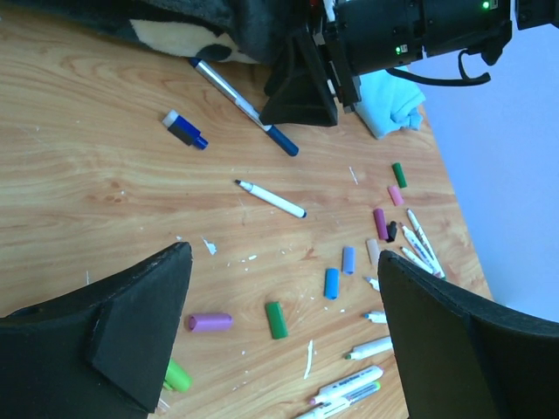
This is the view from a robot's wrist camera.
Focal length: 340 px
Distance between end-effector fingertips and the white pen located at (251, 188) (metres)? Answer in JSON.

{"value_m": 0.177}

